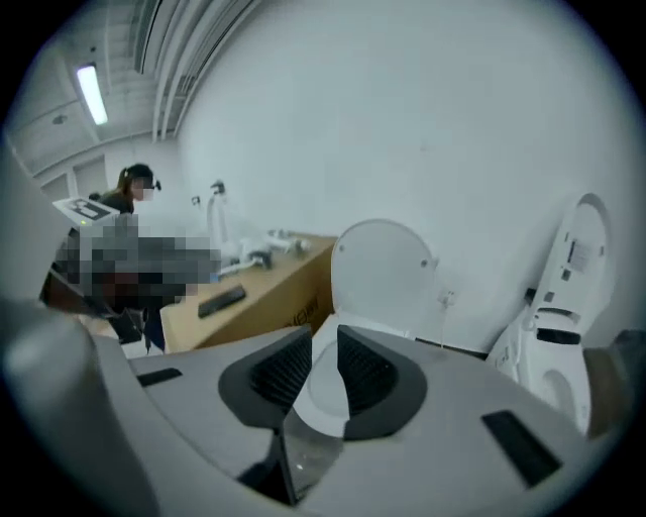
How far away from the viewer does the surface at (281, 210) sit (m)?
Maybe 1.003 metres.

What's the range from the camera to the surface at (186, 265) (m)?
0.116 metres.

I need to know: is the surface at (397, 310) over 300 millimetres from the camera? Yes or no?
Yes.

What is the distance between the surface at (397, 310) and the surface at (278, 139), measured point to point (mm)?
Approximately 1088 millimetres.

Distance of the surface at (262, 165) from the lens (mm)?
Estimated at 926 millimetres.

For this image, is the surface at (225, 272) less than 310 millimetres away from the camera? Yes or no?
No.

